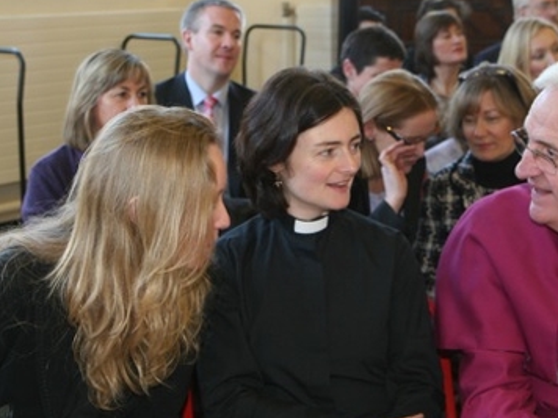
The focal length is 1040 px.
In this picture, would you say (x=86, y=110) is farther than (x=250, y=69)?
No

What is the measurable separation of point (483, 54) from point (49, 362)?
473cm

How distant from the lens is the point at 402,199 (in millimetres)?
3670

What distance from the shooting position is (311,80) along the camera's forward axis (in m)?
2.64

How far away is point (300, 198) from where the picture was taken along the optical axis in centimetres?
262

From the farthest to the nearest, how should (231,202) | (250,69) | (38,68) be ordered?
(250,69) → (38,68) → (231,202)

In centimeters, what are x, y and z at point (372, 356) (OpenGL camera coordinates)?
(23, -36, -256)

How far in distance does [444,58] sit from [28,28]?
275 cm

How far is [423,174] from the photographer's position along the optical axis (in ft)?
12.9

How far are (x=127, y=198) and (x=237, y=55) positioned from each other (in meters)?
3.05

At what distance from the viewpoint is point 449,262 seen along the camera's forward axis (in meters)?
2.68

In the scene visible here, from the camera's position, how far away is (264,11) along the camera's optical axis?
8.99 m

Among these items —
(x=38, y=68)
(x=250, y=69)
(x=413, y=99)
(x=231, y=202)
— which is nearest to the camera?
(x=231, y=202)

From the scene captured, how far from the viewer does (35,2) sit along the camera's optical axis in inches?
277

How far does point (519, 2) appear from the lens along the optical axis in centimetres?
706

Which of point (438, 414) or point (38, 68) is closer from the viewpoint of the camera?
point (438, 414)

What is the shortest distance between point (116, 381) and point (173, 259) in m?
0.30

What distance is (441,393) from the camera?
2596 mm

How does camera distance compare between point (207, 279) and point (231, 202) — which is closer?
point (207, 279)

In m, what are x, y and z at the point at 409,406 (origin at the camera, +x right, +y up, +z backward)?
(0.32, -0.48, -2.52)

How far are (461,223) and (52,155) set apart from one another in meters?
1.90

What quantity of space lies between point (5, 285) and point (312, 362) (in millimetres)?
738

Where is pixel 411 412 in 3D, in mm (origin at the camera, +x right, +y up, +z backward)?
(321, -495, -2515)
